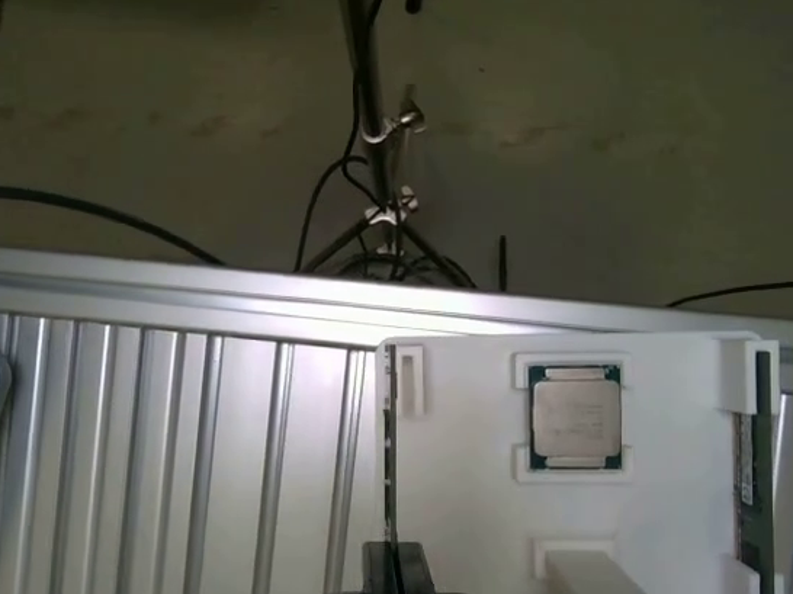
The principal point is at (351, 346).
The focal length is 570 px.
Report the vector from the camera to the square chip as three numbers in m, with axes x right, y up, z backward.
[0.111, -0.026, -0.284]

